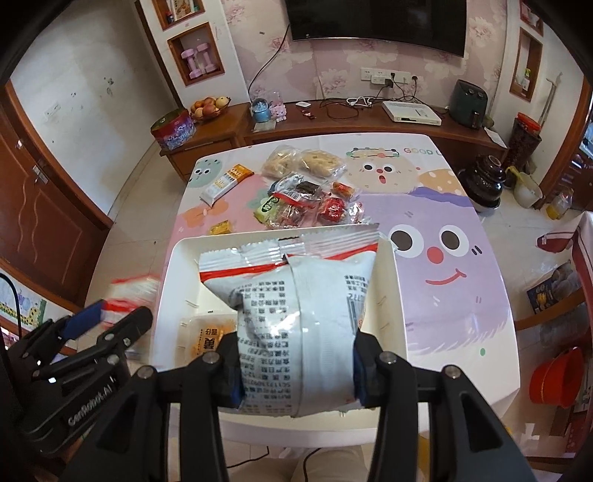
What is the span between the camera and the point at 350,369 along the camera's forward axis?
0.077 meters

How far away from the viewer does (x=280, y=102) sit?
1.153 metres

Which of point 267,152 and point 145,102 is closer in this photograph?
point 267,152

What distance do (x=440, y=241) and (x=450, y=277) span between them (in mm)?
69

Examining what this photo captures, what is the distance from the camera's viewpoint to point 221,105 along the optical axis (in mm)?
1034

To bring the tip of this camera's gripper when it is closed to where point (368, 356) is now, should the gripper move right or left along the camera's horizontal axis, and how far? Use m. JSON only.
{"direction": "right", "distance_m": 0.026}

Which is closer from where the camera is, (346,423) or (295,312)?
(295,312)

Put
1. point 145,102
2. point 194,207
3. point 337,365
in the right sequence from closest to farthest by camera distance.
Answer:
1. point 337,365
2. point 194,207
3. point 145,102

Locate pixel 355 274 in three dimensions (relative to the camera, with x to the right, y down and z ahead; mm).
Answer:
(25, 8, 96)

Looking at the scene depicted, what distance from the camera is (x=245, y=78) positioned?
1.103 m

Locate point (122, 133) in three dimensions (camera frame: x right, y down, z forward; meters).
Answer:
(-1.779, -1.235, 1.531)

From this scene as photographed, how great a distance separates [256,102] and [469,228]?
125.3cm

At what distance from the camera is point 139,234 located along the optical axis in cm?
140.8

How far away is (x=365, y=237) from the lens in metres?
0.110

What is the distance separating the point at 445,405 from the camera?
0.050 meters

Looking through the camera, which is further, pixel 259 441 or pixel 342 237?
pixel 259 441

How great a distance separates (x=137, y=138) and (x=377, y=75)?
7.754ft

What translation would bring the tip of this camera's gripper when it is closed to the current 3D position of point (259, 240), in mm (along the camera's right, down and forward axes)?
(-55, -57, 185)

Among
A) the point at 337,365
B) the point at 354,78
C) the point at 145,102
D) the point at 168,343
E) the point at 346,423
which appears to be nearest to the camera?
the point at 337,365

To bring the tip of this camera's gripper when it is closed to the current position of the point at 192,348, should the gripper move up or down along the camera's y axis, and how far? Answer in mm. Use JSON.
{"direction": "down", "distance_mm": 96}

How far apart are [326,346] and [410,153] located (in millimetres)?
545

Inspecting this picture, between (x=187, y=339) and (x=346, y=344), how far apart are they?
11.76 inches

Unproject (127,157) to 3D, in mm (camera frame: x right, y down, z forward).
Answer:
(-1749, -1009, 1675)

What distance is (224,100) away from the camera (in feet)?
3.378

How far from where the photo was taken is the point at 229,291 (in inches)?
3.78

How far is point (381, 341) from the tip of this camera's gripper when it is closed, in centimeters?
20.2
